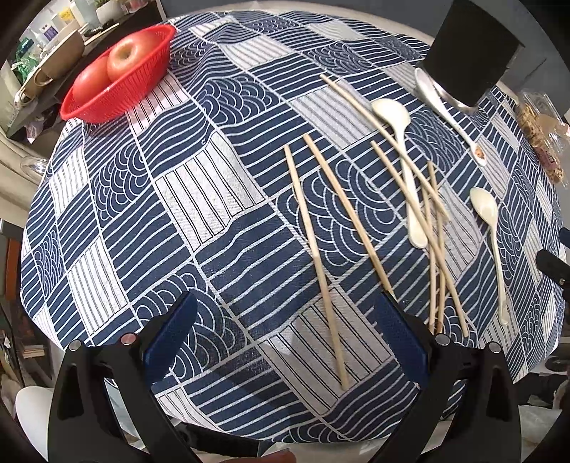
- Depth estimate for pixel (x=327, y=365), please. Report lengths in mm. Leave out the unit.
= 131
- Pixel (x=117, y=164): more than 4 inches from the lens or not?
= yes
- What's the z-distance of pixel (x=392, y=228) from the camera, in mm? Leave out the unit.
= 154
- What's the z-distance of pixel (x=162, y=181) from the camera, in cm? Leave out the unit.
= 16.2
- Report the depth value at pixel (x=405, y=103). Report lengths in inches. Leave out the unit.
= 7.4
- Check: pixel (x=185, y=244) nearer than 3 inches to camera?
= no
